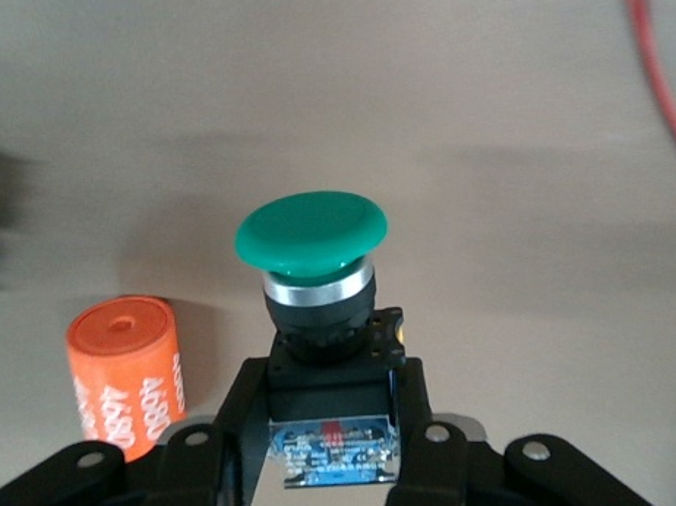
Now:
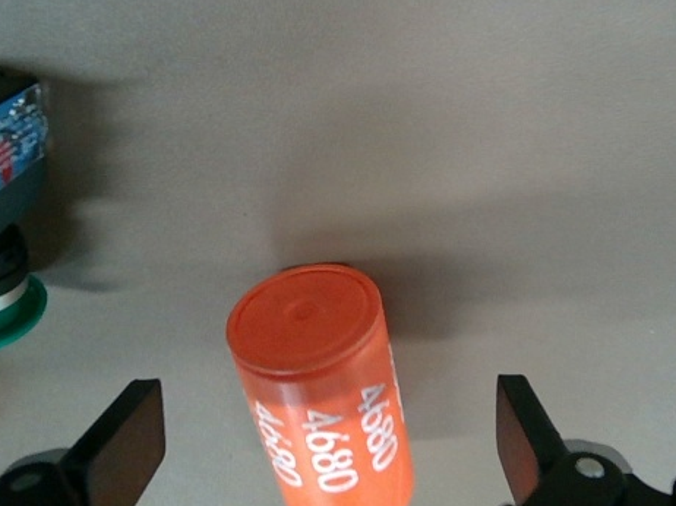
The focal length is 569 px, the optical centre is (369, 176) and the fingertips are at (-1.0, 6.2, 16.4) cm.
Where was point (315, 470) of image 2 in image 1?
[106, 429]
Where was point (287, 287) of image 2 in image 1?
[116, 308]
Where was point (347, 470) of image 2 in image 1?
[127, 433]
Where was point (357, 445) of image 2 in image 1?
[136, 416]
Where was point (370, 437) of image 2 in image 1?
[147, 414]
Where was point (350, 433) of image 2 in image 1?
[131, 407]
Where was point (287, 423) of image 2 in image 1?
[93, 395]
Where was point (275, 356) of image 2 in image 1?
[93, 350]
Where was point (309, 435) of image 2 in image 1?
[104, 404]
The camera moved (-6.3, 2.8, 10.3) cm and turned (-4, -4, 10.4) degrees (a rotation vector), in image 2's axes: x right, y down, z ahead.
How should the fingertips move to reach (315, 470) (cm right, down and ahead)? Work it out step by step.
Same point in image 1: (106, 429)
Lens distortion: small
With the camera's turn undone = (106, 429) rotated by (4, 4, -10.4) degrees = (203, 414)
Shift in x = 203 - 315 = -112 px
Pixels from centre = 203 - 369 = -166 px
Depth = (focal length * move right - pixels from centre * move ahead) / shift = (569 * (-6.3) - (-166) * 10.3) / (-112) = (-3584.7 - (-1709.8)) / (-112) = -1874.9 / (-112) = 16.7 cm
Right of the camera = (x - centre x) * depth / focal length = (315 - 369) * 16.7 / 569 = -1.6 cm
Down from the camera = (y - centre y) * depth / focal length = (470 - 176) * 16.7 / 569 = 8.6 cm
Offset = (right, down, depth) - fingertips = (-1.6, 8.6, 16.7) - (-1.0, 6.2, 16.4) = (-0.6, 2.4, 0.3) cm
Is that point where the fingertips would close? no
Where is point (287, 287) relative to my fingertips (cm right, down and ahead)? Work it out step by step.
Same point in image 1: (116, 308)
Lens distortion: small
With the camera's turn undone = (116, 308) rotated by (4, 4, -10.4) degrees = (189, 302)
Shift in x = 189 - 287 = -98 px
Pixels from centre = 189 - 369 = -180 px
Depth = (focal length * move right - pixels from centre * move ahead) / shift = (569 * (-6.3) - (-180) * 10.3) / (-98) = (-3584.7 - (-1854)) / (-98) = -1730.7 / (-98) = 17.7 cm
Right of the camera = (x - centre x) * depth / focal length = (287 - 369) * 17.7 / 569 = -2.6 cm
Down from the camera = (y - centre y) * depth / focal length = (287 - 176) * 17.7 / 569 = 3.5 cm
Offset = (right, down, depth) - fingertips = (-2.6, 3.5, 17.7) - (-1.0, 6.2, 16.4) = (-1.6, -2.7, 1.3) cm
Is that point where the fingertips would close? no
